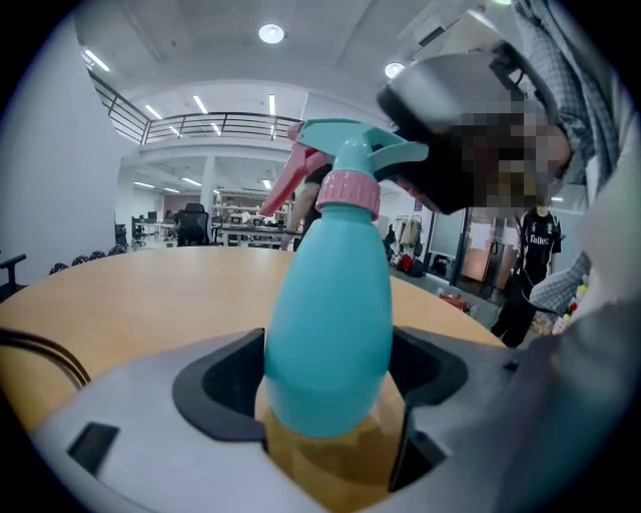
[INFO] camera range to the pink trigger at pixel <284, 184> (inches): 4.0
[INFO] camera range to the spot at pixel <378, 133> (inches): 3.3
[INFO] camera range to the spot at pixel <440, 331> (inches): 7.5
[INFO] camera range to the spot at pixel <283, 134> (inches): 119.9
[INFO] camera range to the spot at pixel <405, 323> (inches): 8.5
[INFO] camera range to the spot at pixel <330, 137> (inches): 3.5
